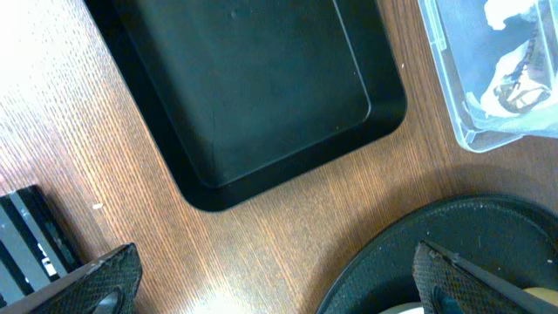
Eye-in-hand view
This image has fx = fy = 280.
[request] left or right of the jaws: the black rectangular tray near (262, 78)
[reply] left
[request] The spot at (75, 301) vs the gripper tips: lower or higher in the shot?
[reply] lower
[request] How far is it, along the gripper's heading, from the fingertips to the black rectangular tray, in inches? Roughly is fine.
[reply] roughly 7 in
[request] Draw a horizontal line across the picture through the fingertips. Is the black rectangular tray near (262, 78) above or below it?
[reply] above
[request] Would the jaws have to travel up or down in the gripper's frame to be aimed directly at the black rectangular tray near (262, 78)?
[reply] up
